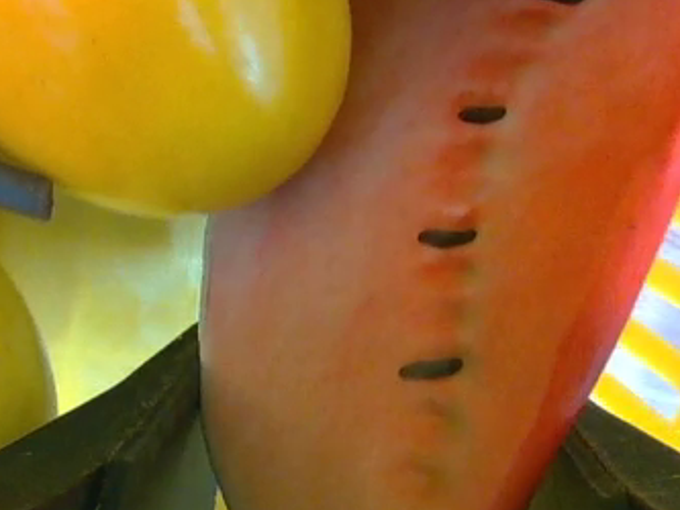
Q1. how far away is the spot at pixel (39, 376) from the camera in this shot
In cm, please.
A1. 12.4 cm

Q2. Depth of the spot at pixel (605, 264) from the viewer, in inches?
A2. 3.7 in

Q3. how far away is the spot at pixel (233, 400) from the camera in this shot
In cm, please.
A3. 11.1 cm

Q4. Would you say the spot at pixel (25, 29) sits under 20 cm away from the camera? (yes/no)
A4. yes

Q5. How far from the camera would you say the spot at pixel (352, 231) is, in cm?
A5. 10.6 cm

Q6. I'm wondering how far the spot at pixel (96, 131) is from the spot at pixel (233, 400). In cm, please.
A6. 4.3 cm

